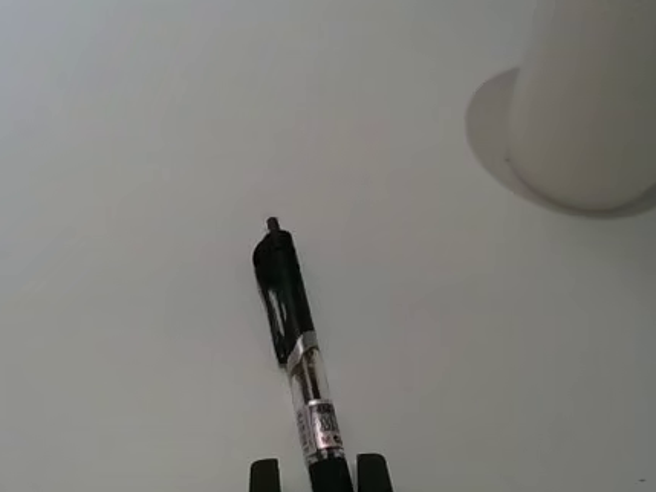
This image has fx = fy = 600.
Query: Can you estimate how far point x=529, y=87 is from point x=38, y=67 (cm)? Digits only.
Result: 21.5
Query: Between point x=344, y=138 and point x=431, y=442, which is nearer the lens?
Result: point x=431, y=442
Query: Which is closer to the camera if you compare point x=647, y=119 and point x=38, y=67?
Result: point x=647, y=119
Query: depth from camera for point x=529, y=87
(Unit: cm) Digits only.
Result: 22.5
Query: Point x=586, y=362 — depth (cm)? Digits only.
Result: 20.6
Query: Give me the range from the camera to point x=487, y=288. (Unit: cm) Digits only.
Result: 22.1
